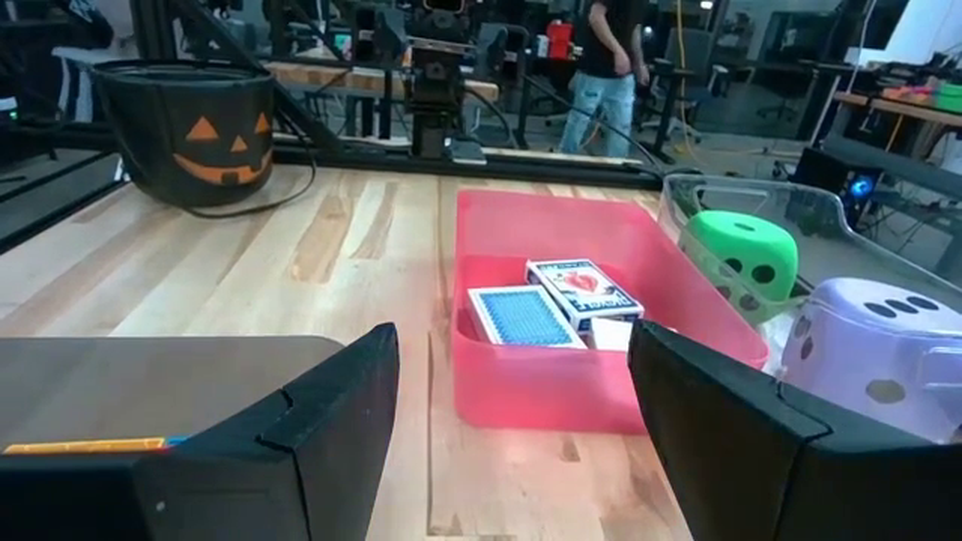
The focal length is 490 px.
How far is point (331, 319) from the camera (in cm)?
37.9
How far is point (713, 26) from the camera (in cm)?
468.1
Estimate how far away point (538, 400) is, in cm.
27.9
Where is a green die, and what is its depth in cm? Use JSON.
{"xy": [743, 250], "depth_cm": 38.9}
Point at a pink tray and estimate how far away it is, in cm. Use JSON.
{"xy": [526, 388], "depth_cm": 27.2}
